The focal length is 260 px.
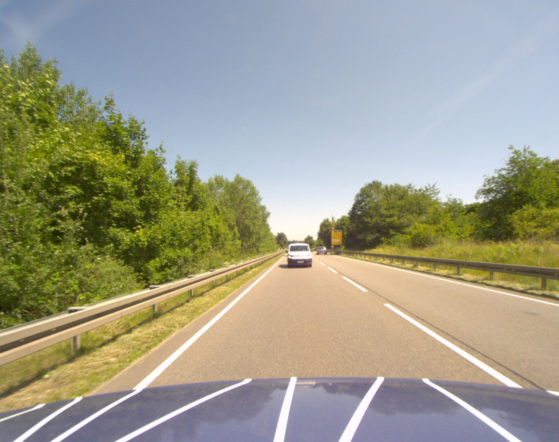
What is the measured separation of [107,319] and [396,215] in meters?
38.2

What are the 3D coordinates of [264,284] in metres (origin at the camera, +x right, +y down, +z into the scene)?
(-0.64, 2.83, 11.19)

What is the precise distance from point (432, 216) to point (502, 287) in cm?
2655

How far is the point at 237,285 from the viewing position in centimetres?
1089

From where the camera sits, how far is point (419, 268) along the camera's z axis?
14.4 metres

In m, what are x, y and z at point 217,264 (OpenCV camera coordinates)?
(-4.32, 3.18, 18.33)

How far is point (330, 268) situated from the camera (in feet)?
55.6

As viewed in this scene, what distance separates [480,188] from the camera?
23874 millimetres

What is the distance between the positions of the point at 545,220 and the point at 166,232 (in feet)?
82.2

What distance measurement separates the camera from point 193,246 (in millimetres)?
15133

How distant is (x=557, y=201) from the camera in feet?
59.9

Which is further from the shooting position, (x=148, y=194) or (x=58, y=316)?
(x=148, y=194)

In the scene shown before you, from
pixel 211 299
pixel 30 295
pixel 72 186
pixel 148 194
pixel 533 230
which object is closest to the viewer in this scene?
pixel 30 295

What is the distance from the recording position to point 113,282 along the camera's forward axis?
733cm

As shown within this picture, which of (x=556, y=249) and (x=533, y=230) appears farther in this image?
(x=533, y=230)

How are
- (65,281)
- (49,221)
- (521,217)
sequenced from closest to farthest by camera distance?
1. (65,281)
2. (49,221)
3. (521,217)

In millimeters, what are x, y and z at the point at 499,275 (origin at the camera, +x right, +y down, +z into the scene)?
(8047, 1989, 8749)

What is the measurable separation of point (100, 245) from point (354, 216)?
128 feet

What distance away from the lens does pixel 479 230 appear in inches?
1152

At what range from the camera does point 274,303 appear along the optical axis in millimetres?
7340

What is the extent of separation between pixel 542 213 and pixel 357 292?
20.0 m

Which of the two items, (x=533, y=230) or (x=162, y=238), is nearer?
(x=162, y=238)

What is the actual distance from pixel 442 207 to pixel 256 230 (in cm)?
2568
